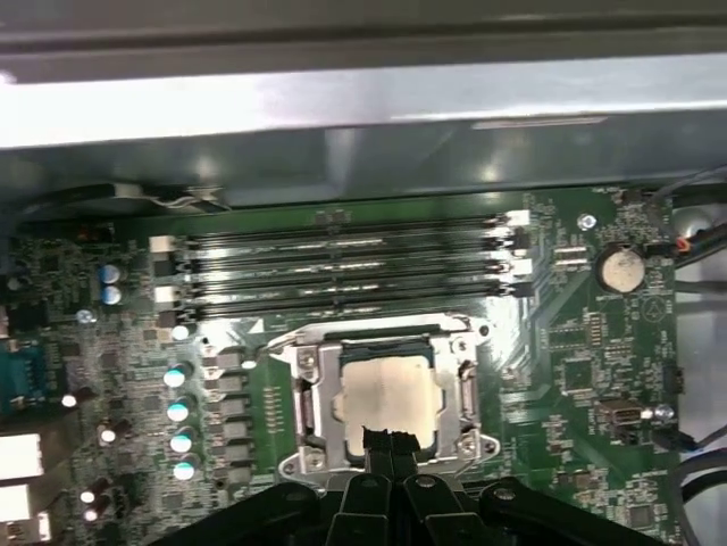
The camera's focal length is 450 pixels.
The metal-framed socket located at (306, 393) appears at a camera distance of 20.3 cm.
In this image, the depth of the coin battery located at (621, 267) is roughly 20.9 cm.
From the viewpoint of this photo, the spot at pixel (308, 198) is 19.2 cm away.
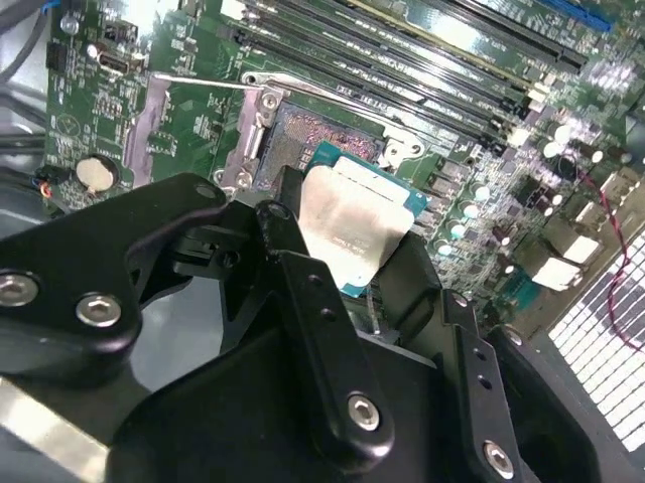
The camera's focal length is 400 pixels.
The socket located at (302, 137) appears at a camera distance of 21.4 cm.
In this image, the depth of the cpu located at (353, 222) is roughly 14.8 cm.
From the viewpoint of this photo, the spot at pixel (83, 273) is 6.7 cm away.
